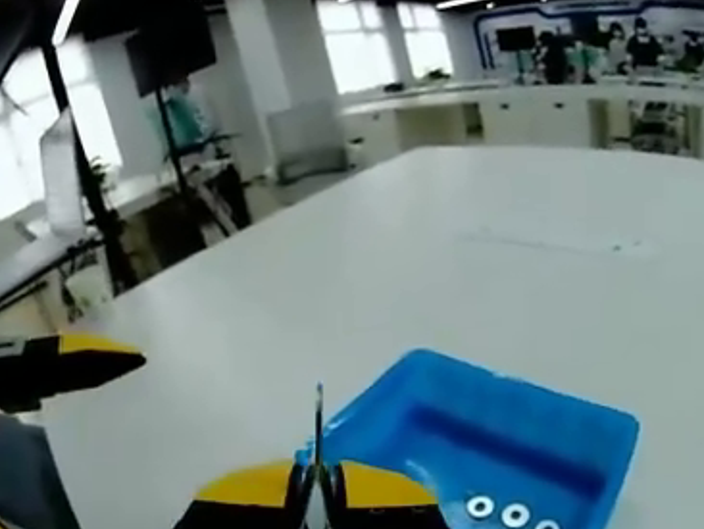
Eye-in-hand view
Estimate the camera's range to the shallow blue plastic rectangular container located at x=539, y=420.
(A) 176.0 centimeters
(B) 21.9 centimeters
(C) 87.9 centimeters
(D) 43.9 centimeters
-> B
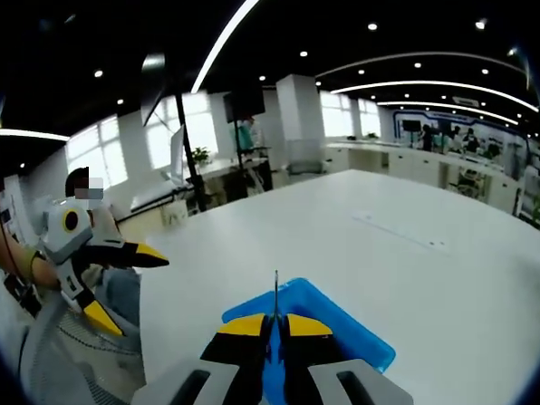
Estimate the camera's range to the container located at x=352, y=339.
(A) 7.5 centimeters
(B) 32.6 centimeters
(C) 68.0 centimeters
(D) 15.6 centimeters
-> D
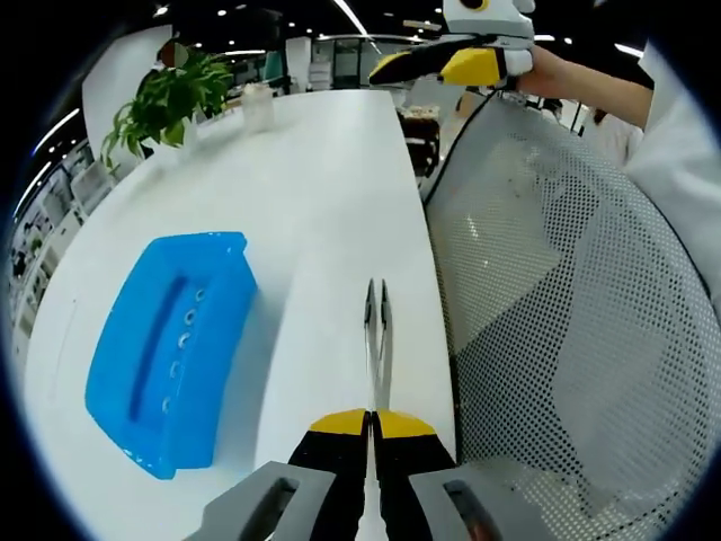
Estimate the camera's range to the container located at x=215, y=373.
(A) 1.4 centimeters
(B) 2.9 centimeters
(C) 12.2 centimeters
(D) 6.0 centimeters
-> C
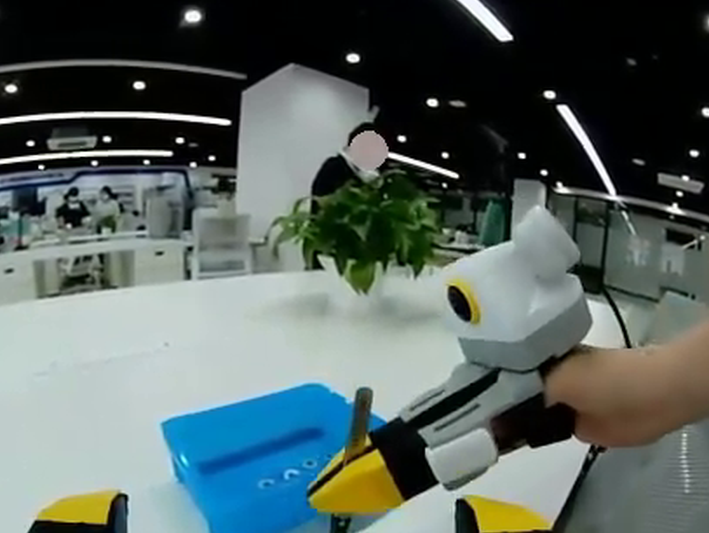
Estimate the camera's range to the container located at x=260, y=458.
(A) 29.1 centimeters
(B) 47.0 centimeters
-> A
